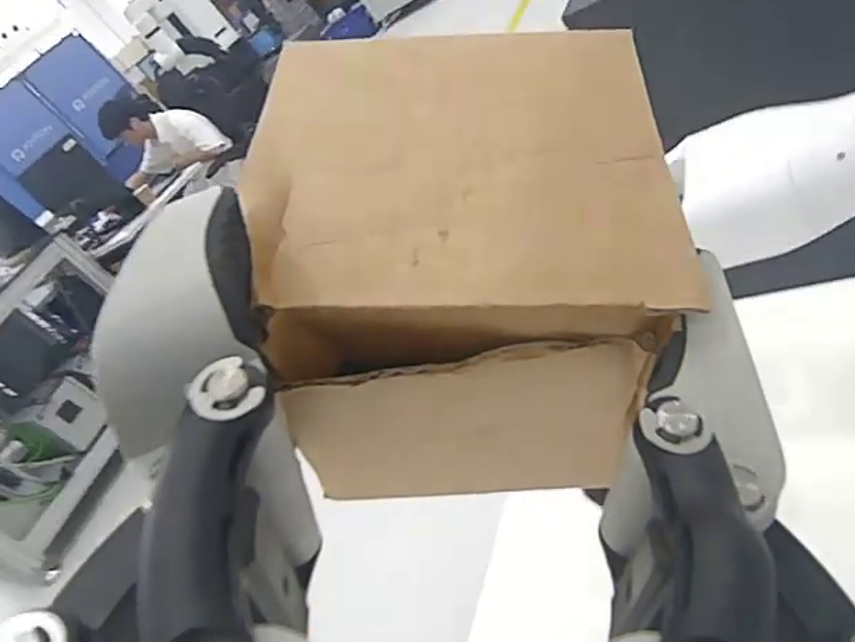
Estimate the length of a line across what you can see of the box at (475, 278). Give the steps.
Actual span ~ 9.8 cm
Opposite edges: (461, 36), (488, 492)
Span in the image = sqrt((488 - 461)**2 + (492 - 36)**2) = 457 px
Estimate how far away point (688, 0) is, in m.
1.135
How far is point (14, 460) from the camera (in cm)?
281.8
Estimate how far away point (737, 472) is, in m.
0.090
